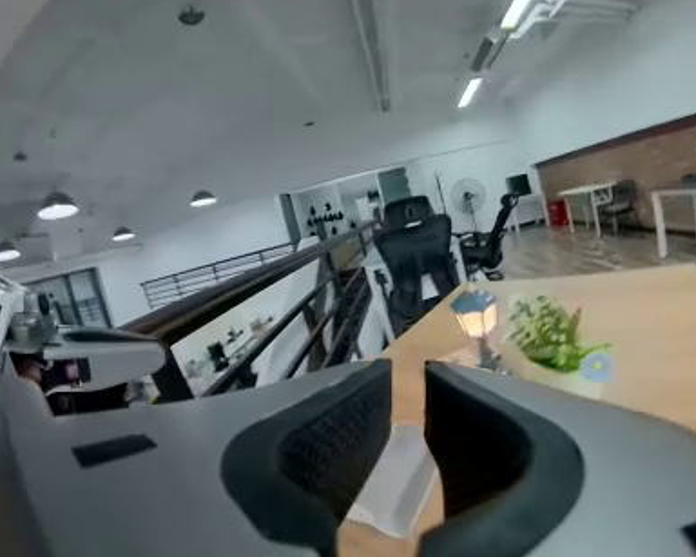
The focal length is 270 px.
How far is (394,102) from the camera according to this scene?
4.541 m

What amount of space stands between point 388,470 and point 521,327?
0.967 feet

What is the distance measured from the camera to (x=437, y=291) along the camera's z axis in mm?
1706

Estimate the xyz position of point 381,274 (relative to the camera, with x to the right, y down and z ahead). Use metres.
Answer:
(0.256, -0.024, 2.130)

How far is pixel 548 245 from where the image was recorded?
10.786ft

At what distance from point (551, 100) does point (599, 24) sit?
1621 millimetres

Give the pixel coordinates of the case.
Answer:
(394, 485)

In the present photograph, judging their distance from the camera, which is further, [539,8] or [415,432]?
[539,8]

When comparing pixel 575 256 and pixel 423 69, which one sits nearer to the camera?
pixel 575 256

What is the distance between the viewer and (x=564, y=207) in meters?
3.832

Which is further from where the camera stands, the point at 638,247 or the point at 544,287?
the point at 638,247

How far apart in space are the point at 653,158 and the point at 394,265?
3.478 m

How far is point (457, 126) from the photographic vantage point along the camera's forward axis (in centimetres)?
455.0

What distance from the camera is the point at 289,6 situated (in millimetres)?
1977

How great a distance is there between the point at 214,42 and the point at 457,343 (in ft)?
11.844

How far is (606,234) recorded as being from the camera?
272.4 centimetres

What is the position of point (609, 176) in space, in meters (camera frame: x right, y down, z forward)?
(3.705, -1.343, 2.593)

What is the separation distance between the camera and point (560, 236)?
11.284 ft
